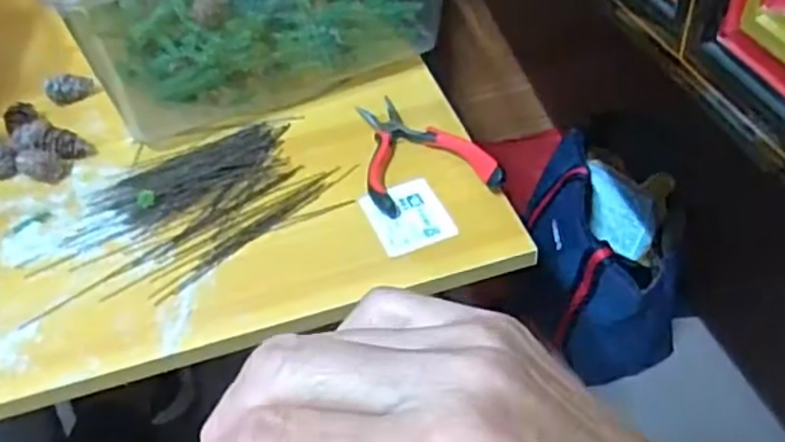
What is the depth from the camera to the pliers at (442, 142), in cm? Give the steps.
Edge pixels: (367, 175), (504, 175)
Real size across the view ≈ 9.9 cm
Size in the image = 504 - 367 = 137 px
Focal length ≈ 740 px
Distance = focal length * real size / size in the image = 740 * 9.9 / 137 = 53.5 cm
